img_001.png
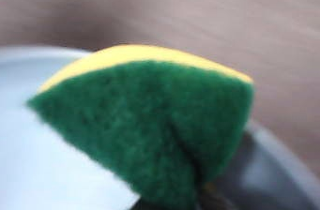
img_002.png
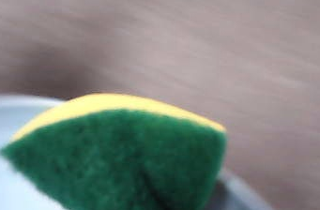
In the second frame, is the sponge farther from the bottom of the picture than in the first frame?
No

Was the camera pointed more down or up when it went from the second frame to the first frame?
Down

